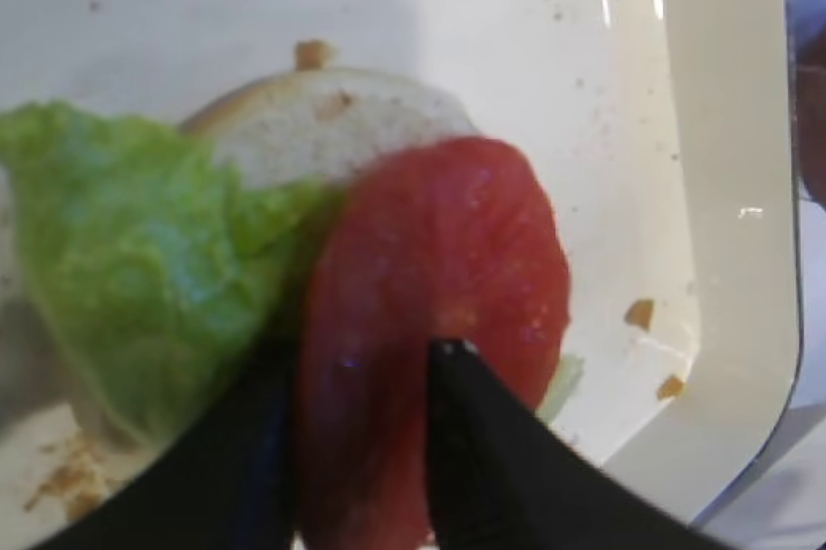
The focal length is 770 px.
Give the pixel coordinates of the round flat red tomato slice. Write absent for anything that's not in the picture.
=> <429, 323>
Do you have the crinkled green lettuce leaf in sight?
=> yep
